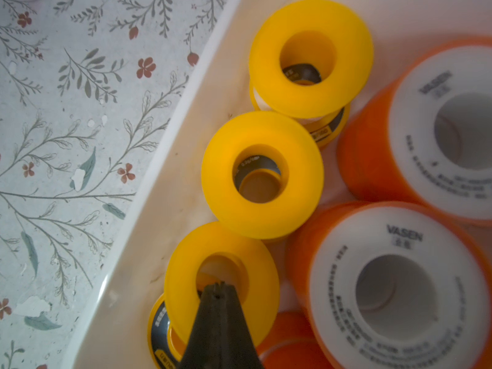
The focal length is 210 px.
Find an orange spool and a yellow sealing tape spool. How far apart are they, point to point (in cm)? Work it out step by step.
Orange spool: pixel (427, 149), depth ≈ 8.7 cm
Yellow sealing tape spool: pixel (261, 136), depth ≈ 10.2 cm
Offset across the image ≈ 6.8 cm
Depth offset = 10.2 - 8.7 = 1.5 cm
Distance = sqrt(offset across the image^2 + depth offset^2) = sqrt(6.8^2 + 1.5^2) = 7.0 cm
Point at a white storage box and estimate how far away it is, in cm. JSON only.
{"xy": [121, 320], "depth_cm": 10.5}
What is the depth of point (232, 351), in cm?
6.0
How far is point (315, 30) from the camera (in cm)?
10.4
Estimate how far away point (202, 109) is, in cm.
9.9
